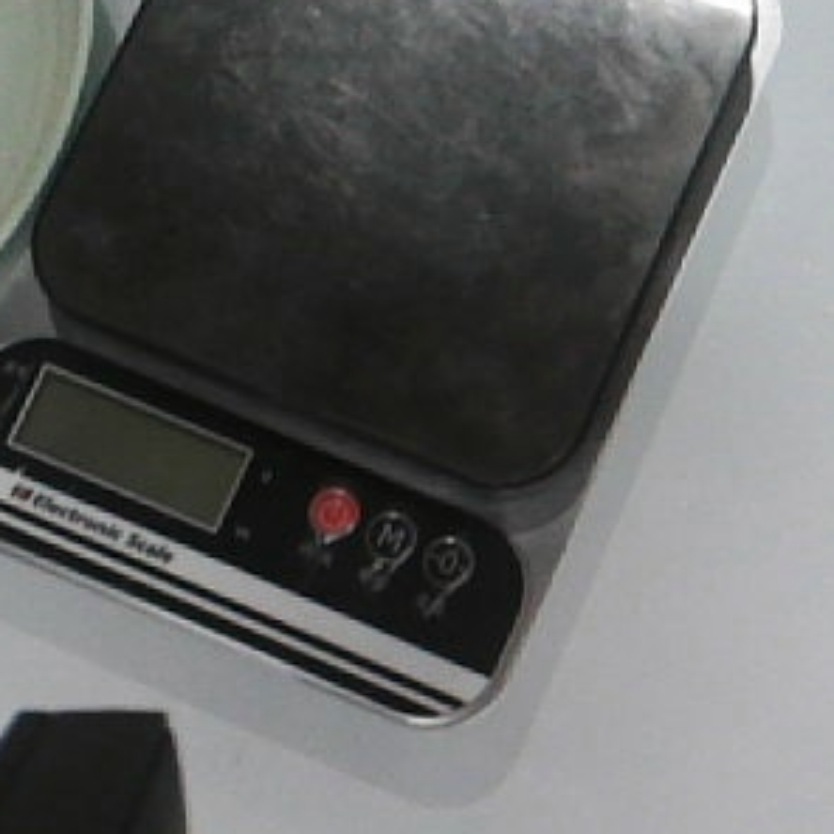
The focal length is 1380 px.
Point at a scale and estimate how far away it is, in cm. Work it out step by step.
Pixel: (384, 181)
Edges: (81, 129), (632, 366)
Span in pixels = sqrt((632 - 81)**2 + (366 - 129)**2) = 600 px
Real span ~ 13.9 cm
Distance = focal length * real span / span in pixels = 1380 * 13.9 / 600 = 32.0 cm
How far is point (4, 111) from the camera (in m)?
0.36
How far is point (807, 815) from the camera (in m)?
0.33
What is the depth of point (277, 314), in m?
0.32
